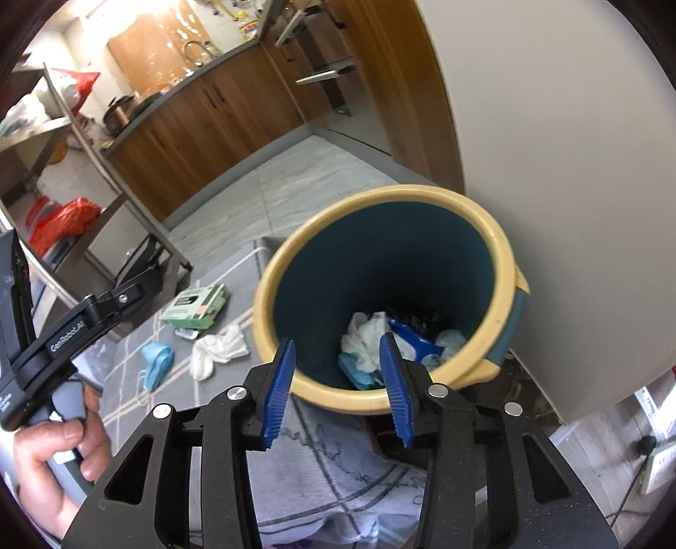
Is it pixel (220, 425) or pixel (319, 419) that's closer to the camera? -> That's pixel (220, 425).
Can you tell how far pixel (523, 130) is from the camera, in inches? -> The camera is 5.6 inches from pixel (523, 130).
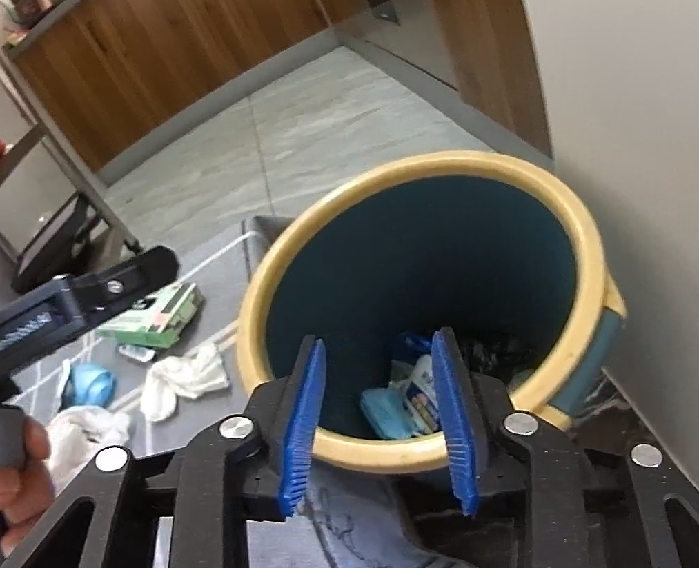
Is it pixel (175, 81) or pixel (169, 316) that's closer to the camera? -> That's pixel (169, 316).
Can you tell how far pixel (123, 153) is from the camera, in inches? -> The camera is 62.2 inches from pixel (123, 153).
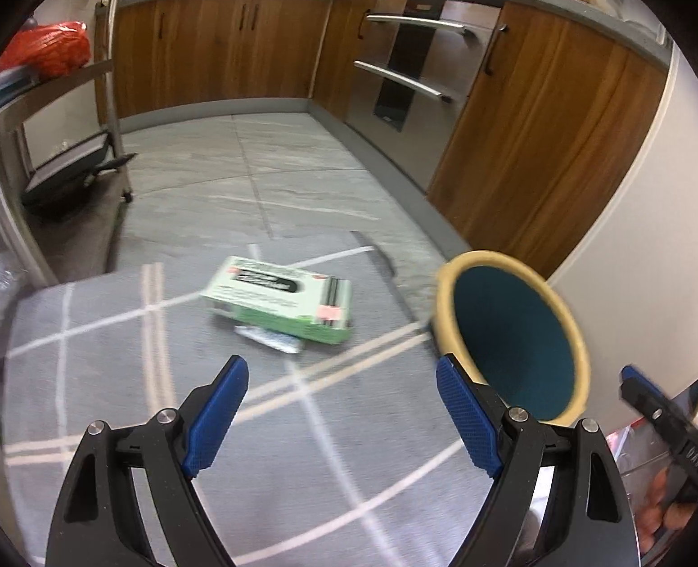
Is it pixel (229, 200) or pixel (459, 110) that's closer to the camera? -> That's pixel (459, 110).
Can you tell how far pixel (421, 478) is from the camera, in inches? -> The camera is 7.2 inches from pixel (421, 478).
